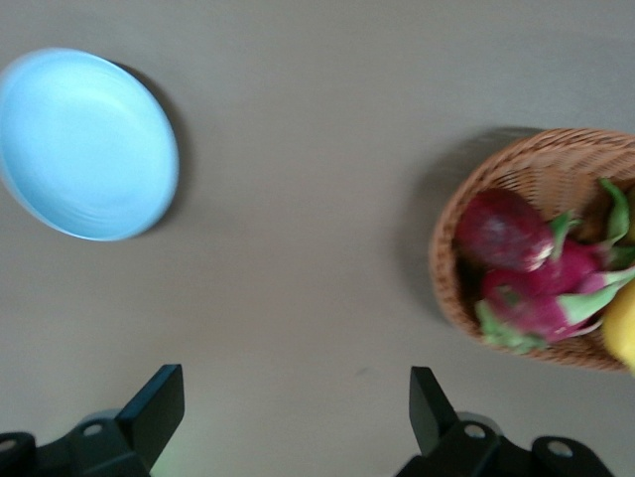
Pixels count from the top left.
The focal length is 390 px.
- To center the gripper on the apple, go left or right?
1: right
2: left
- 1: right
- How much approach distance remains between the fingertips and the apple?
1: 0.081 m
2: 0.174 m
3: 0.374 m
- 2: 0.174 m
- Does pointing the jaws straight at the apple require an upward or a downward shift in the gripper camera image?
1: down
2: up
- 2: up
